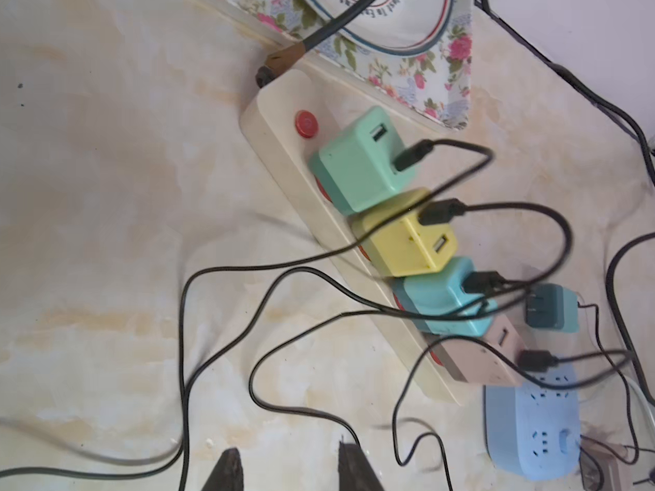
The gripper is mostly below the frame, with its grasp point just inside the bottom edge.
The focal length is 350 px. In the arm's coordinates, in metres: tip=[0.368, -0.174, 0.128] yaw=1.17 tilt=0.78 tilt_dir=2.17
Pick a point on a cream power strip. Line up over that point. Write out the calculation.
Cream power strip: pixel (280, 138)
Going straight down, the gripper lands at: (191, 404)
Offset right in the image ≈ 0.040 m
Offset up in the image ≈ 0.145 m
Image right, in the arm's axes = (cos(yaw), sin(yaw)) = (cos(1.17), sin(1.17)) = (0.390, 0.921)
Image up, in the arm's axes = (-sin(yaw), cos(yaw)) = (-0.921, 0.390)
Move = offset right * image right + offset up * image up = 0.040 * (0.390, 0.921) + 0.145 * (-0.921, 0.390) = (-0.118, 0.093) m
Goal = tip + move = (0.368, -0.174) + (-0.118, 0.093) = (0.250, -0.081) m
Length of the move = sqrt((-0.118)^2 + 0.093^2) = 0.150 m
Lined up to begin with (within 0.02 m)? 0.150 >= 0.02, so no
